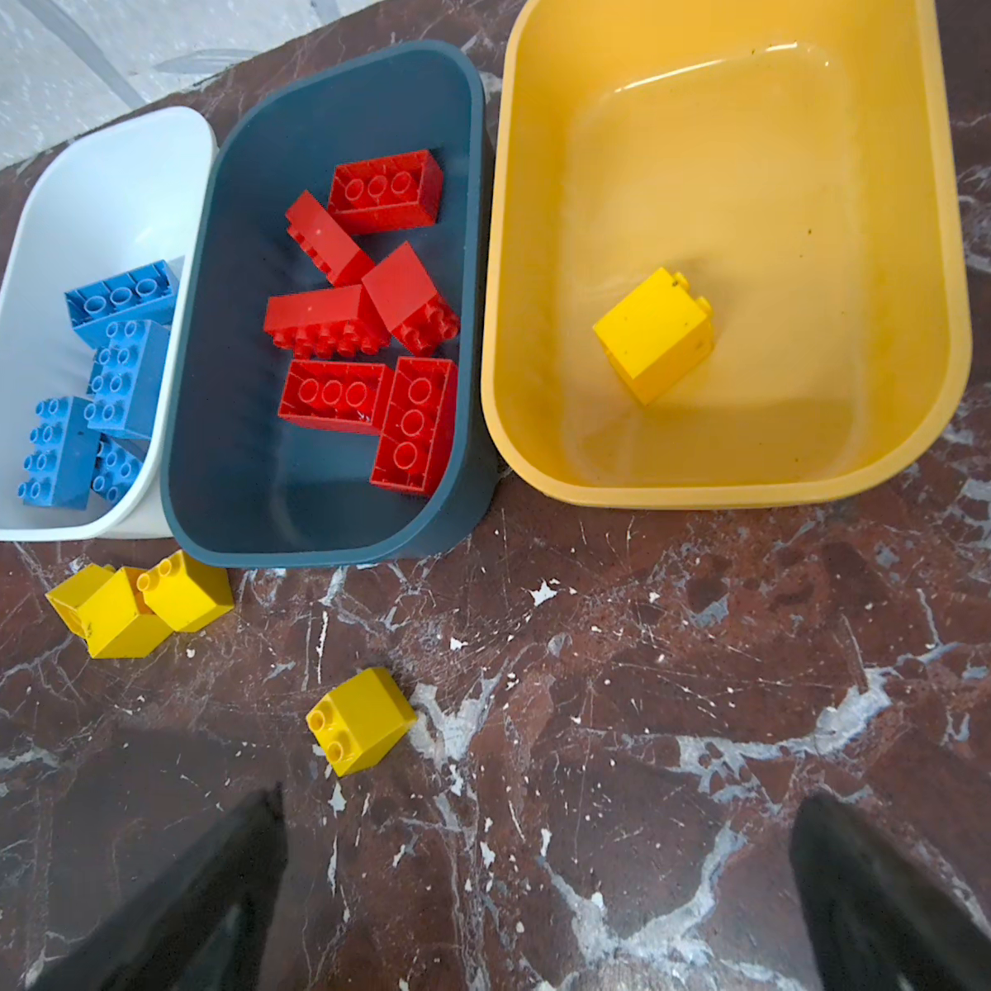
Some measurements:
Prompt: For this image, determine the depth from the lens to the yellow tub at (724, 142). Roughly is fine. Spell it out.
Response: twenty-eight centimetres

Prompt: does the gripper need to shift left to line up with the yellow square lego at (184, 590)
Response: yes

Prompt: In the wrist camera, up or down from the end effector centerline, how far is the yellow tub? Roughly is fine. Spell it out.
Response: up eleven centimetres

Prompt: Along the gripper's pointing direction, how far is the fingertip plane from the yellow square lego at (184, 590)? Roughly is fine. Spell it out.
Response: nineteen centimetres

